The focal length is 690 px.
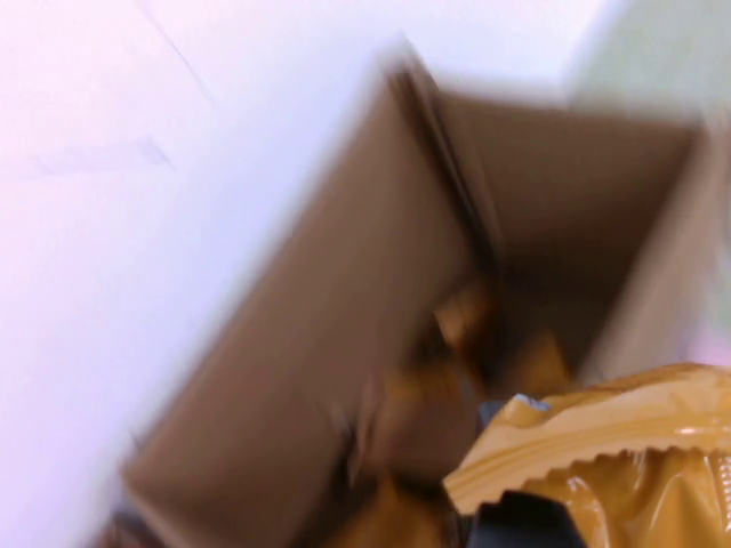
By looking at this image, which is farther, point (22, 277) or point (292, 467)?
point (292, 467)

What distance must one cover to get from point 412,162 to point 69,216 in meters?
0.21

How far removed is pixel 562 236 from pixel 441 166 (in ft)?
0.31

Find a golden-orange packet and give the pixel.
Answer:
(617, 457)

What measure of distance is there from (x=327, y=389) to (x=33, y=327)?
0.19 m

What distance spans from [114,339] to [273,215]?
0.378ft

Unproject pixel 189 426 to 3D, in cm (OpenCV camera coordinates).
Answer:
(-9.2, 7.7, 37.0)

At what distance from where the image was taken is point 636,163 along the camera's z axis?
0.38 meters

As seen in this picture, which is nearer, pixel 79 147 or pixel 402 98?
pixel 79 147

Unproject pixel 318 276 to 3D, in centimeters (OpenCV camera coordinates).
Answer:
(-2.6, -0.4, 41.1)

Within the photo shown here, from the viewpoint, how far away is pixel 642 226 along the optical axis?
42.3 cm

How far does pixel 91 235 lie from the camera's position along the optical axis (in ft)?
1.09

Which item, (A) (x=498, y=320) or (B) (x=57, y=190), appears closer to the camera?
(B) (x=57, y=190)

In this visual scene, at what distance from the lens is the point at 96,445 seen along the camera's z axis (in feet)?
1.21

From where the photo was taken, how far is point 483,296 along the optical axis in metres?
0.50

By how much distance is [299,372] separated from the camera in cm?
42.6

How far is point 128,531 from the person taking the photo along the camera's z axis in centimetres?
39.7

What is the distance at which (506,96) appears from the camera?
0.39 m
